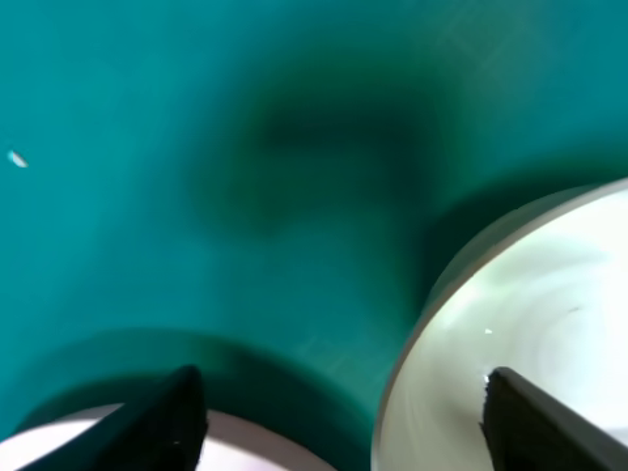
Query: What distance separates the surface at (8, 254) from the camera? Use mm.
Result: 147 millimeters
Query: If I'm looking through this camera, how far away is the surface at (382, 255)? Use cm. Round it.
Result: 12 centimeters
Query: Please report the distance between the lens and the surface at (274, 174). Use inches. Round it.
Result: 5 inches
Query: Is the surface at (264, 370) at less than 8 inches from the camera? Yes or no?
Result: Yes
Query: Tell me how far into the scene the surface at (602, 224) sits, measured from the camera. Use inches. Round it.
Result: 4 inches
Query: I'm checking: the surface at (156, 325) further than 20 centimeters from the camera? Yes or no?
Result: No
